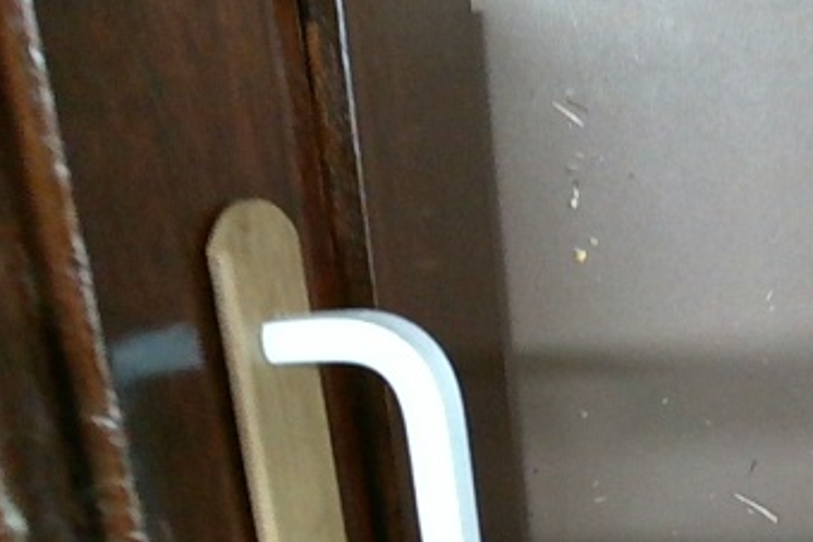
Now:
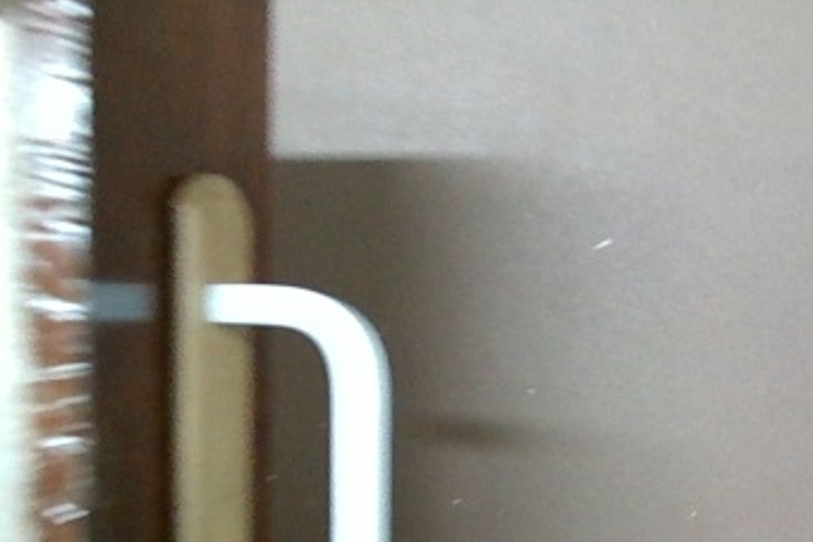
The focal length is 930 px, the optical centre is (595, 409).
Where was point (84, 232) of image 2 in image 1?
moved
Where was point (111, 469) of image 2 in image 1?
moved
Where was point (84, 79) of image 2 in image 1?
moved
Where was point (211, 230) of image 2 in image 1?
moved
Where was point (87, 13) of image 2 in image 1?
moved
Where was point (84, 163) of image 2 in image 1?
moved
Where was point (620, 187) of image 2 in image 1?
out of view
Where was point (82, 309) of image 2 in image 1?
moved
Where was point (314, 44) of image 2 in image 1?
out of view
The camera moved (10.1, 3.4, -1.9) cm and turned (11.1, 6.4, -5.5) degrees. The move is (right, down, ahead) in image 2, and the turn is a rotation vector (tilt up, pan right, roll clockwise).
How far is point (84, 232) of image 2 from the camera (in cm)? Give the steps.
Same point in image 1: it moved, so can't triangulate
Depth ≈ 13.7 cm
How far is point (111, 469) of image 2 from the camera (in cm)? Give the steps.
Same point in image 1: it moved, so can't triangulate
Depth ≈ 14.5 cm
